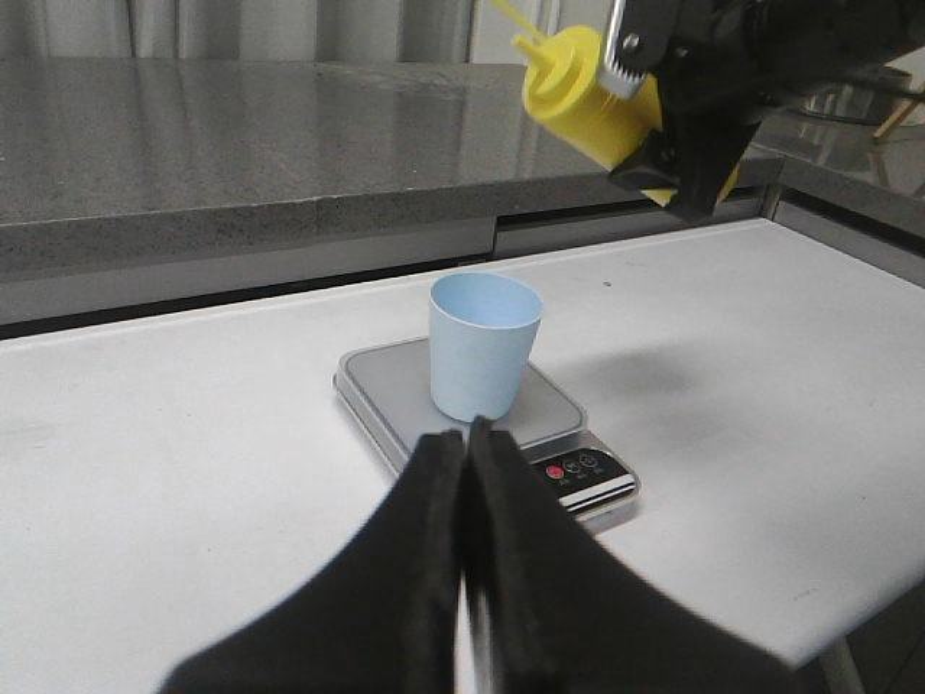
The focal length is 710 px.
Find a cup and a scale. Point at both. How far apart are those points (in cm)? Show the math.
Cup: at (486, 314), depth ≈ 49.0 cm
Scale: at (380, 382), depth ≈ 50.1 cm
Offset in the image plane ≈ 8.9 cm
Depth offset = 50.1 - 49.0 = 1.1 cm
Straight-line distance = √(offset in the image plane² + depth offset²) = √(8.9² + 1.1²) = 9.0 cm
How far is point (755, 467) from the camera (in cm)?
52.3
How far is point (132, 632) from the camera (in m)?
0.35
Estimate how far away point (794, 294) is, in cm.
81.0
